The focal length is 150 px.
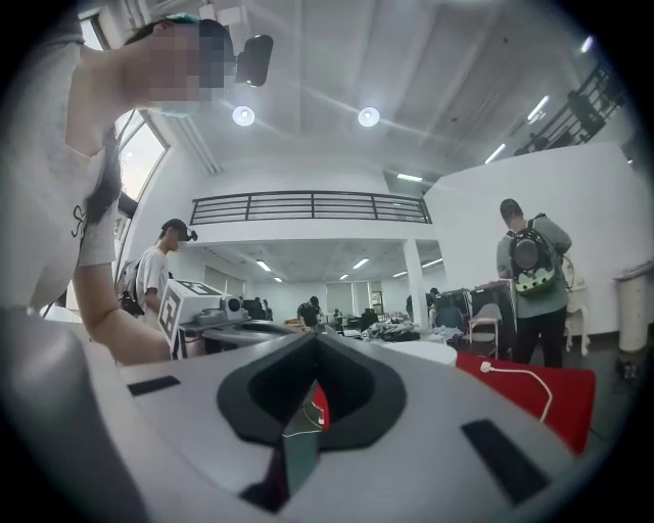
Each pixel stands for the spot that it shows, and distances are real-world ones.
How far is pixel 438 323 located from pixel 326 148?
409.8 centimetres

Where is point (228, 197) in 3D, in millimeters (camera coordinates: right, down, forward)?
(-1928, -1246, 2661)

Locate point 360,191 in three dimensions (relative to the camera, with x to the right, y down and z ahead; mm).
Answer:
(744, -1472, 3105)

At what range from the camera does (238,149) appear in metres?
2.879

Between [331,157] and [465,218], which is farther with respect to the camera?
[331,157]

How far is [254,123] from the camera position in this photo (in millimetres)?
2425

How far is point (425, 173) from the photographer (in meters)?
3.589

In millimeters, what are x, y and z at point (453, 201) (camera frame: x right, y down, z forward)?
(2394, -1098, 2312)

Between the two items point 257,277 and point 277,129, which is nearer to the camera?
point 277,129

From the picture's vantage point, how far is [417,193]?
352.9cm

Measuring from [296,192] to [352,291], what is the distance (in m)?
3.325

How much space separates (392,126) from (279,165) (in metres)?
2.723

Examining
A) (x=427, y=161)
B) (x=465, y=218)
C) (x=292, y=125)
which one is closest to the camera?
(x=465, y=218)

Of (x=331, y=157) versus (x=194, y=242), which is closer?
(x=194, y=242)

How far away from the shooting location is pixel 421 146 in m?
2.998

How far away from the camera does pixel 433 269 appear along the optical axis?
3.847 metres

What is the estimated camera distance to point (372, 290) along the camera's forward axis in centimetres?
470.2

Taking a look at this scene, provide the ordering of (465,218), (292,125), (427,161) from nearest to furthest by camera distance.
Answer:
(465,218) → (292,125) → (427,161)

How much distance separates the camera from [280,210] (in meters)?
2.763

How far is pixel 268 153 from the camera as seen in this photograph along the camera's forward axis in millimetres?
3139

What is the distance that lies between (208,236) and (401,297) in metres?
5.235

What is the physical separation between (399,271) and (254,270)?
4.274 m

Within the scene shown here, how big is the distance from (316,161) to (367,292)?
400.0cm
